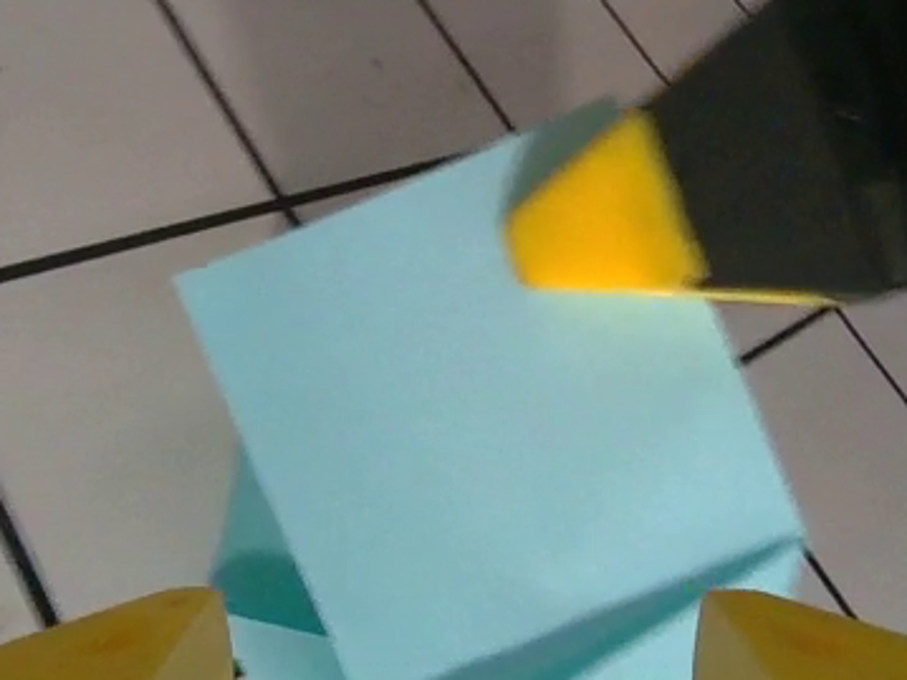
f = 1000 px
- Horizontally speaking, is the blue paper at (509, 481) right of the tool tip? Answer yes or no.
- yes
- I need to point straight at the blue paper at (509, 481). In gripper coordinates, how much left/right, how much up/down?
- 1.0 cm right, 5.0 cm down.
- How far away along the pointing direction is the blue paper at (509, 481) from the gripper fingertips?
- Approx. 8.7 cm.
